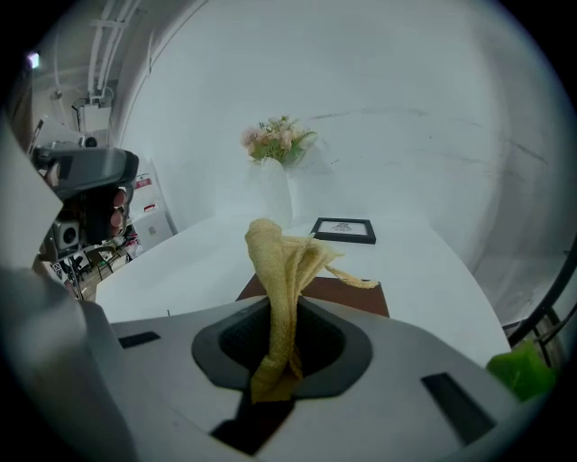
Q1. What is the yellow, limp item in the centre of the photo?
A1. It is a piece of yellow cloth.

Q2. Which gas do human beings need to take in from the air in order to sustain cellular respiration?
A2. Oxygen

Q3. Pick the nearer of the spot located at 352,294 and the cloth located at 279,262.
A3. The cloth.

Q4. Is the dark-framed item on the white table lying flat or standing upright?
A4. The dark-framed item is lying flat on the table.

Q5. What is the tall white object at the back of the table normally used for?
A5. It is normally used for holding and displaying flowers.

